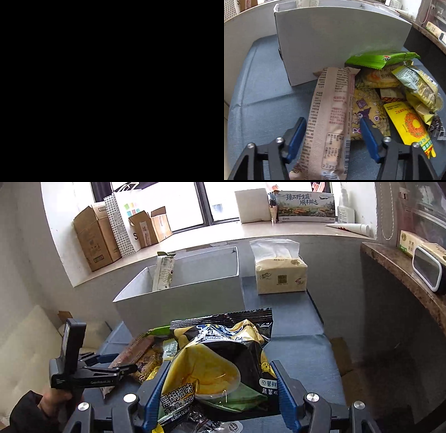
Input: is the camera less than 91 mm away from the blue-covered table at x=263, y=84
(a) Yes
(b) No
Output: (b) No
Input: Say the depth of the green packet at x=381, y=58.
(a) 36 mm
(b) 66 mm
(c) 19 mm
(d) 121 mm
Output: (d) 121 mm
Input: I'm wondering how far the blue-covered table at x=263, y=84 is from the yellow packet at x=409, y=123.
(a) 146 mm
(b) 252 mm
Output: (b) 252 mm
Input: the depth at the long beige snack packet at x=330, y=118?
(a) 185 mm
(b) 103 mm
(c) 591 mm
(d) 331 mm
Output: (b) 103 mm
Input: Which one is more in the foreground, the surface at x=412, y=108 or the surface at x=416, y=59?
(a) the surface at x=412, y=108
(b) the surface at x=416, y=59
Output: (a) the surface at x=412, y=108
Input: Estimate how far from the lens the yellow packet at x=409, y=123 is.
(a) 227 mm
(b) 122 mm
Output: (b) 122 mm
